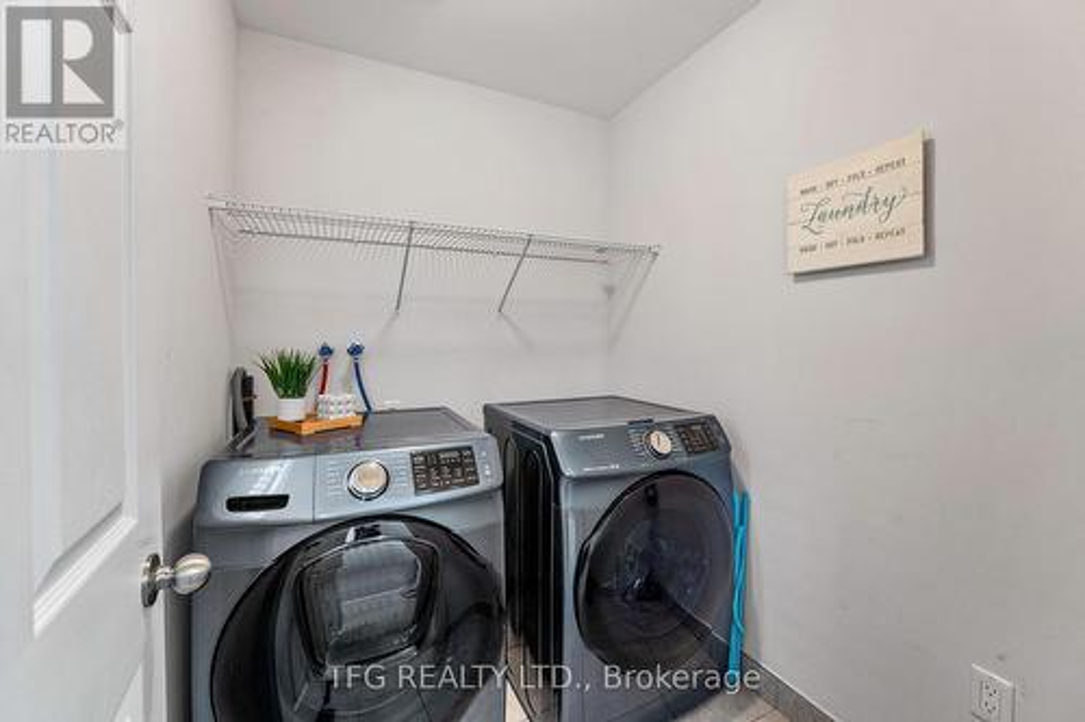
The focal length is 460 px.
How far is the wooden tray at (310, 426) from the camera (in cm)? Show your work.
Edge pixels: (269, 427), (362, 423)
Actual size ≈ 31.0 cm
Size in the image = √((362 - 269)² + (427 - 423)²) = 93 px
Depth = focal length · actual size / size in the image = 460 · 31.0 / 93 = 153.3 cm
